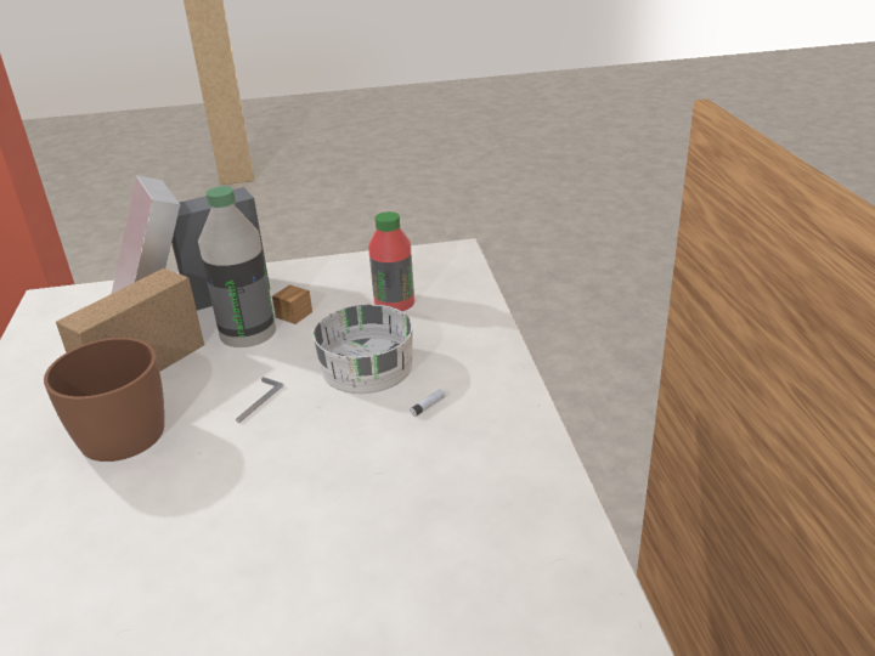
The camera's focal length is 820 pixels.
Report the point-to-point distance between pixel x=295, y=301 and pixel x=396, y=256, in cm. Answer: About 13.7 centimeters.
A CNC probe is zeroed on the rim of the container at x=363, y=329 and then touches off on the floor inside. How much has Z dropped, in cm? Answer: About 4.4 centimeters.
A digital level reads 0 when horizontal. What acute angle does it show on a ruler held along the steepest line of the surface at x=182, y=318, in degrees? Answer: About 90°.
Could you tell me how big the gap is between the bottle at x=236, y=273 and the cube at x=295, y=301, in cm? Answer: About 0.8 centimeters.
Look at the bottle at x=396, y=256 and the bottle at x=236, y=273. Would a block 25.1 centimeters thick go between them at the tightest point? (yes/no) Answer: No.
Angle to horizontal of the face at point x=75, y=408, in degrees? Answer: About 88°.
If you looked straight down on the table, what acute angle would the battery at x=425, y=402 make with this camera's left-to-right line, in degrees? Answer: About 46°.
